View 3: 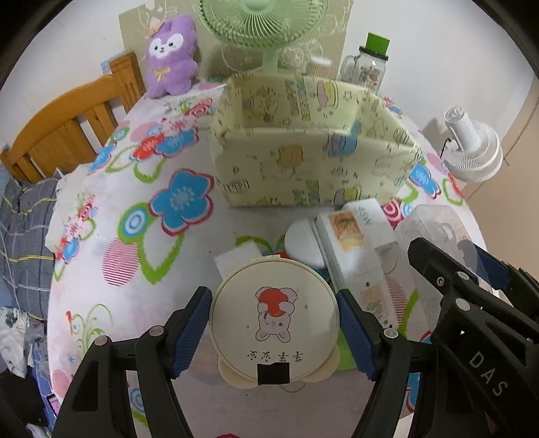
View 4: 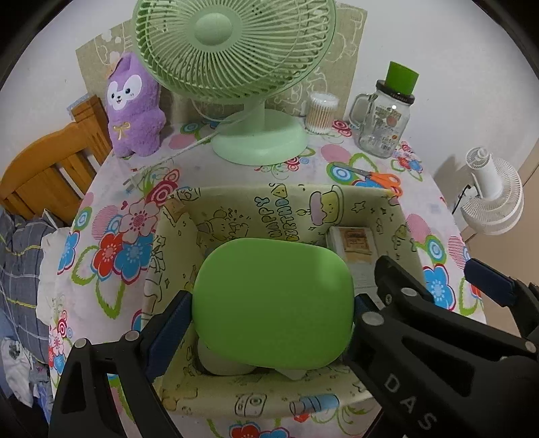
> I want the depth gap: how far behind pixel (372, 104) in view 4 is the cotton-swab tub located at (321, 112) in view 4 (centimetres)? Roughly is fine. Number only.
5
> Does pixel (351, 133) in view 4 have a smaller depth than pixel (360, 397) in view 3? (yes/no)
No.
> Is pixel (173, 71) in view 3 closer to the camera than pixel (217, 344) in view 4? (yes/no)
No.
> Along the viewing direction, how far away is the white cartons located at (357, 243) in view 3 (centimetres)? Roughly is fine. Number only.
17
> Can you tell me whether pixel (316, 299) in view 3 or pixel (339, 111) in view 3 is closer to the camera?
pixel (316, 299) in view 3
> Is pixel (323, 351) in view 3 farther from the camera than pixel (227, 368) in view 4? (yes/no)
No.
